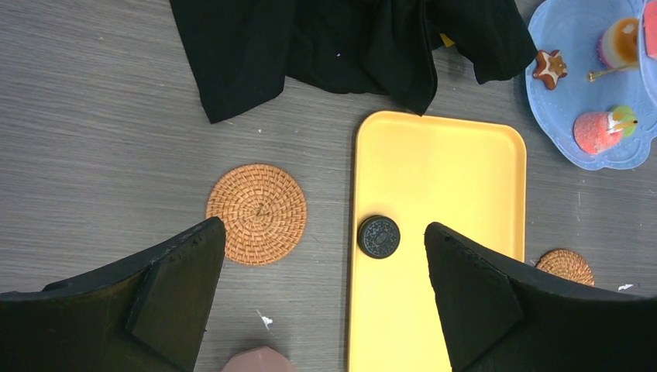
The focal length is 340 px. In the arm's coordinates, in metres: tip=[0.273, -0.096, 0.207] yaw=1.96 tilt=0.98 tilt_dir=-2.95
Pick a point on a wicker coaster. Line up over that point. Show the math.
Wicker coaster: at (256, 201)
Where the gripper would land: (269, 220)
Error right in the image ≈ -0.013 m
Error up in the image ≈ 0.018 m
Image right, in the arm's axes = (cos(yaw), sin(yaw)) = (cos(1.96), sin(1.96)) = (-0.379, 0.925)
Image up, in the arm's axes = (-sin(yaw), cos(yaw)) = (-0.925, -0.379)
Move = error right × image right + error up × image up = -0.013 × (-0.379, 0.925) + 0.018 × (-0.925, -0.379) = (-0.012, -0.019) m
New position = tip + move = (0.273, -0.096) + (-0.012, -0.019) = (0.261, -0.115) m
Length of the move = √((-0.012)² + (-0.019)²) = 0.022 m
Lined up already (within 0.02 m)? 0.022 ≥ 0.02, so no
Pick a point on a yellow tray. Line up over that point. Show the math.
Yellow tray: at (438, 170)
Where the gripper would land: (269, 220)
Error right in the image ≈ 0.191 m
Error up in the image ≈ 0.057 m
Image right, in the arm's axes = (cos(yaw), sin(yaw)) = (cos(1.96), sin(1.96)) = (-0.379, 0.925)
Image up, in the arm's axes = (-sin(yaw), cos(yaw)) = (-0.925, -0.379)
Move = error right × image right + error up × image up = 0.191 × (-0.379, 0.925) + 0.057 × (-0.925, -0.379) = (-0.125, 0.155) m
New position = tip + move = (0.273, -0.096) + (-0.125, 0.155) = (0.148, 0.059) m
Length of the move = √((-0.125)² + 0.155²) = 0.199 m
Lined up already (within 0.02 m)? 0.199 ≥ 0.02, so no
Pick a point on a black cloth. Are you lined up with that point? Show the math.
Black cloth: at (352, 46)
Where the gripper would land: (269, 220)
Error right in the image ≈ 0.075 m
Error up in the image ≈ 0.175 m
Image right, in the arm's axes = (cos(yaw), sin(yaw)) = (cos(1.96), sin(1.96)) = (-0.379, 0.925)
Image up, in the arm's axes = (-sin(yaw), cos(yaw)) = (-0.925, -0.379)
Move = error right × image right + error up × image up = 0.075 × (-0.379, 0.925) + 0.175 × (-0.925, -0.379) = (-0.190, 0.003) m
New position = tip + move = (0.273, -0.096) + (-0.190, 0.003) = (0.083, -0.093) m
Length of the move = √((-0.190)² + 0.003²) = 0.190 m
Lined up (within 0.02 m)? 0.190 ≥ 0.02, so no
